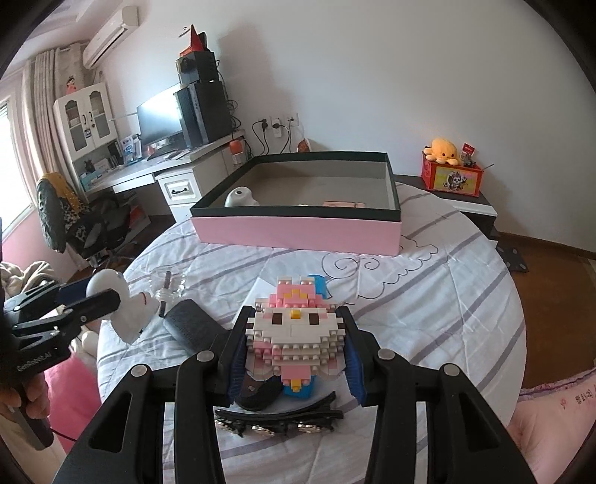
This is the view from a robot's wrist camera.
> Let's figure out how wide the pink brick-built toy seen at (294, 333) is.
~41 mm.
